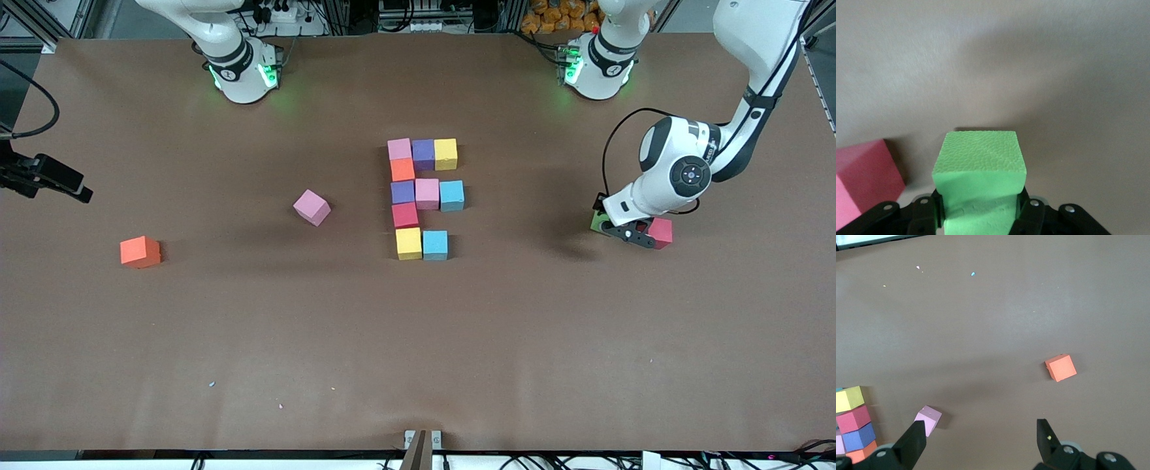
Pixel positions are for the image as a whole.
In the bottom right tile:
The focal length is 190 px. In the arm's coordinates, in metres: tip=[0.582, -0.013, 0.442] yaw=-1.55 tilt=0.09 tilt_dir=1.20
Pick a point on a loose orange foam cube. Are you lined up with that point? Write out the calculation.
Loose orange foam cube: pixel (1061, 367)
Spot straight below the gripper: (1001, 360)
Error right in the picture ≈ 0.173 m
Error up in the picture ≈ -0.016 m
Picture right, in the arm's axes = (cos(yaw), sin(yaw)) = (cos(-1.55), sin(-1.55)) = (0.021, -1.000)
Picture up, in the arm's axes = (-sin(yaw), cos(yaw)) = (1.000, 0.021)
Move = error right × picture right + error up × picture up = 0.173 × (0.021, -1.000) + (-0.016) × (1.000, 0.021) = (-0.012, -0.173) m
Goal = tip + move = (0.582, -0.013) + (-0.012, -0.173) = (0.570, -0.186) m
Distance to move = √((-0.012)² + (-0.173)²) = 0.173 m
Lined up (within 0.02 m)? 0.173 ≥ 0.02, so no
